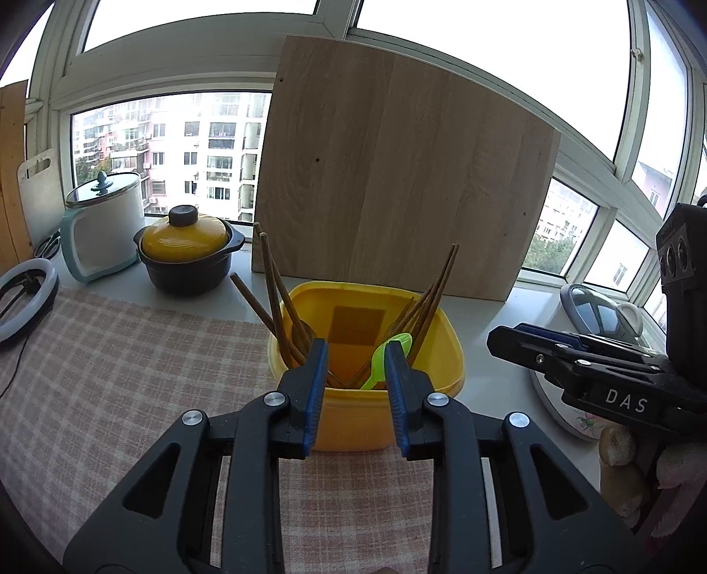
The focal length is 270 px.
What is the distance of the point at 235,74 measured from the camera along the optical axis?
1.091 ft

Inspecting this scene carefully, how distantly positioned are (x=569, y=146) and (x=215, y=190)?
31.59 inches

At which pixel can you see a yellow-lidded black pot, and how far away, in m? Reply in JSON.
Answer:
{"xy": [188, 256], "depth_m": 0.331}

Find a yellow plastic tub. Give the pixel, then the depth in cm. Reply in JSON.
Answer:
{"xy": [446, 336], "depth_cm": 22.0}

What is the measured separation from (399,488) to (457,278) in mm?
406

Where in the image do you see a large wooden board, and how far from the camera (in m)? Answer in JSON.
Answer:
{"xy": [398, 186], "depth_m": 0.422}

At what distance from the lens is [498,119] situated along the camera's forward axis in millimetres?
374

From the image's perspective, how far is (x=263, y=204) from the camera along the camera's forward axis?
41.1 centimetres

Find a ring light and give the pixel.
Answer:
[24, 296]

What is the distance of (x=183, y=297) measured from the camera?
366mm

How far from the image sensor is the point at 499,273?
0.526 meters

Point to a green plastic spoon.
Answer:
[378,365]

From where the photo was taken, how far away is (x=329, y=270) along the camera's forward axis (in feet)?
1.576

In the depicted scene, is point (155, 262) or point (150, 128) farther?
point (150, 128)

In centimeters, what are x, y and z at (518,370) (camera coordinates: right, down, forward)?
(28.1, 15.8, 38.6)

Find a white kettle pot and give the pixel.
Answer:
(104, 221)

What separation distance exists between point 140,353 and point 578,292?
68.1 cm

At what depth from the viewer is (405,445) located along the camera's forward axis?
0.206ft

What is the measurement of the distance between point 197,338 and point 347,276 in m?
0.277

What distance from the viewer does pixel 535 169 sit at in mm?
424

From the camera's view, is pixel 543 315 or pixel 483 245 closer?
pixel 483 245

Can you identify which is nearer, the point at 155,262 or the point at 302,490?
the point at 302,490

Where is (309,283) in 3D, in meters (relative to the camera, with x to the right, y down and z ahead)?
(-0.038, 0.004, 0.233)
